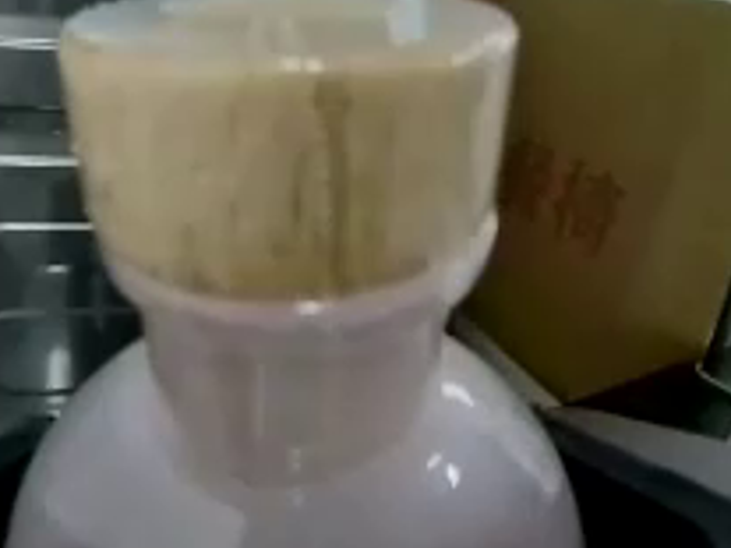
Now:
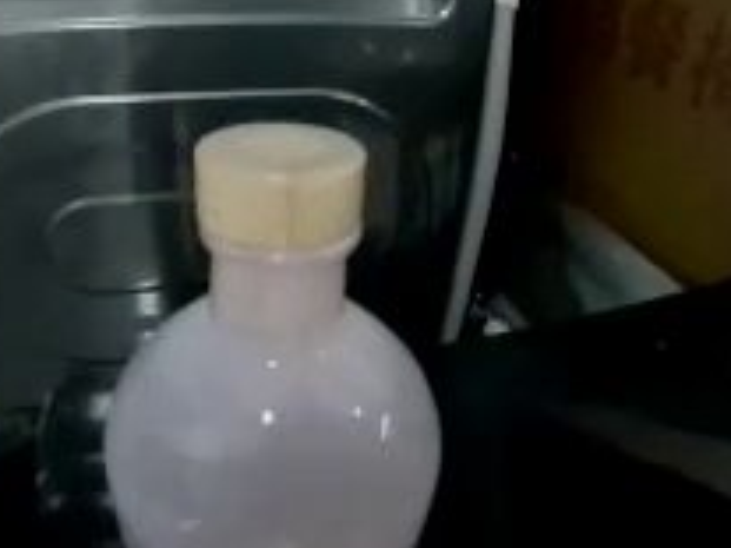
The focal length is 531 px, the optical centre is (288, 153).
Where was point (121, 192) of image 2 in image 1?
[40, 307]
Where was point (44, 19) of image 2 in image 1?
out of view
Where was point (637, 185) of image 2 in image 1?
[508, 301]
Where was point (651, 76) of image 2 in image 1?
[520, 207]
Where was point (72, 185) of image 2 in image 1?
out of view
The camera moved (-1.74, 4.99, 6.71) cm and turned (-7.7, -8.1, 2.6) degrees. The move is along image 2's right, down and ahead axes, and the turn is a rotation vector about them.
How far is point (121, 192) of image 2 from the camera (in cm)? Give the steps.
In image 1: (40, 307)
Lens distortion: too large to triangulate
Estimated depth ~ 40.1 cm
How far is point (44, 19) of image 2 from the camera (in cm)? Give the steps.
In image 1: out of view, so can't triangulate
Estimated depth ~ 34.4 cm
